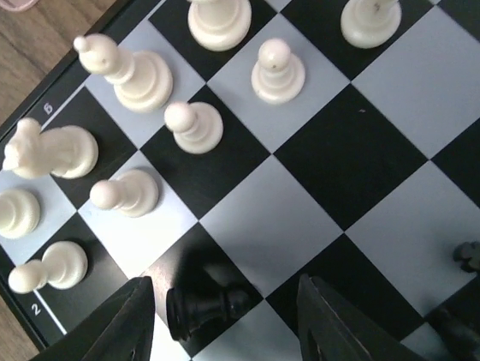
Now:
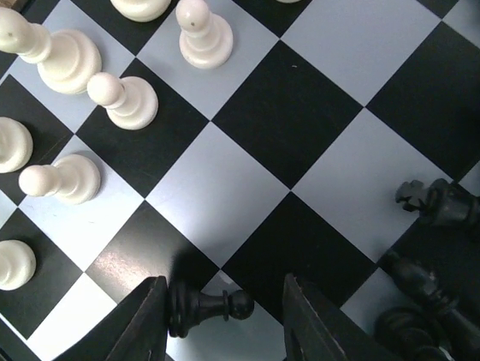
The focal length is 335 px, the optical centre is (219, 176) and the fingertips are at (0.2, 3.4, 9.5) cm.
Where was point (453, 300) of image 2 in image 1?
out of view
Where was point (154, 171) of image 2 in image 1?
[211, 194]
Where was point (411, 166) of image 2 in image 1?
[475, 227]
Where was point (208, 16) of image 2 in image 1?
[289, 59]
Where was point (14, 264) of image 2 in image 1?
[69, 265]
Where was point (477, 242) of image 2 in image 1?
out of view
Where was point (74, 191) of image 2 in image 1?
[135, 206]
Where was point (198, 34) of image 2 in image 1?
[276, 74]
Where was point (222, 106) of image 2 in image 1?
[285, 141]
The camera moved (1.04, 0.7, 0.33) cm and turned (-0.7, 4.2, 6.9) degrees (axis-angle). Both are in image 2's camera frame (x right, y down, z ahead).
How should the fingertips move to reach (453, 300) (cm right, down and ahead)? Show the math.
Same point in image 1: out of view, so can't triangulate
Depth ≈ 8.2 cm
Right of the camera = (x - centre x) · depth / focal length = (453 - 219) · 8.2 / 335 = 5.7 cm
Down from the camera = (y - centre y) · depth / focal length = (300 - 176) · 8.2 / 335 = 3.0 cm
From the fingertips = (right, down, depth) - fingertips = (5.7, 3.0, 8.2) - (0.2, 3.4, 9.5) = (5.5, -0.4, -1.3) cm
Would the fingertips close on that exact spot? no
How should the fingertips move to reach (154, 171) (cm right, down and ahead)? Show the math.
Same point in image 1: (211, 194)
Lens distortion: small
With the camera's turn undone = (211, 194) rotated by (0.7, -4.2, -6.9) degrees = (188, 192)
Disparity in x = 188 - 154 = 34 px
Pixels from centre = 188 - 219 = -31 px
Depth = (focal length · move right - pixels from centre · move ahead) / disparity = (335 · 1.04 - (-31) · 0.33) / 34 = (348.4 - (-10.23)) / 34 = 358.63 / 34 = 10.5 cm
Right of the camera = (x - centre x) · depth / focal length = (154 - 219) · 10.5 / 335 = -2.0 cm
Down from the camera = (y - centre y) · depth / focal length = (171 - 176) · 10.5 / 335 = -0.2 cm
From the fingertips = (right, down, depth) - fingertips = (-2.0, -0.2, 10.5) - (0.2, 3.4, 9.5) = (-2.2, -3.6, 1.0) cm
Would the fingertips close on that exact spot? no
